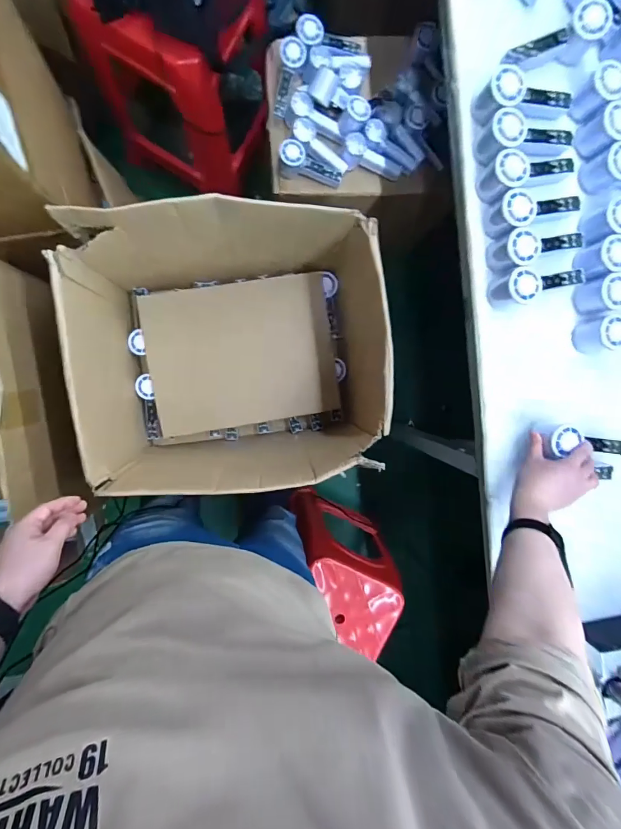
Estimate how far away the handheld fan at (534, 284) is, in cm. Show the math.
Opposite edges: (489, 302), (579, 270)
Real size ≈ 15.9 cm
Apparent size = √((579 - 489)² + (302 - 270)²) = 96 px
Focal length ≈ 400 px
Distance from the camera = focal length · real size / apparent size = 400 · 15.9 / 96 = 66.2 cm
